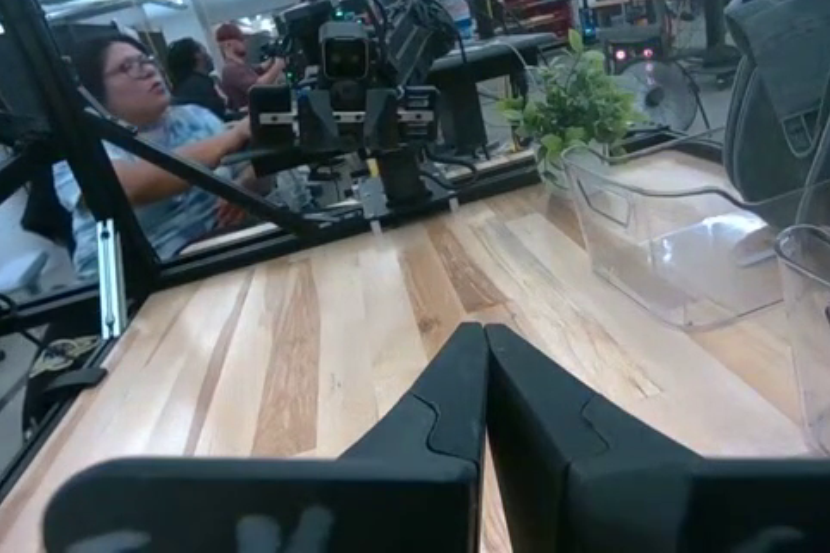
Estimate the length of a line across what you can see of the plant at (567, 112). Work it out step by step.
Actual size ≈ 11.1 cm
Opposite edges: (533, 138), (613, 79)
Apparent size = √((613 - 533)² + (138 - 79)²) = 99 px
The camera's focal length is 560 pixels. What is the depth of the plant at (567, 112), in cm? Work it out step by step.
Distance = focal length × actual size / apparent size = 560 × 11.1 / 99 = 62.8 cm
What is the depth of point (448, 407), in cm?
7.0
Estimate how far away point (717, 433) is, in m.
0.301
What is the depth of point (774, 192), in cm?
47.0
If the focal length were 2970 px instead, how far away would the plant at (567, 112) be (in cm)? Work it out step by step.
Distance = focal length × actual size / apparent size = 2970 × 11.1 / 99 = 333.0 cm
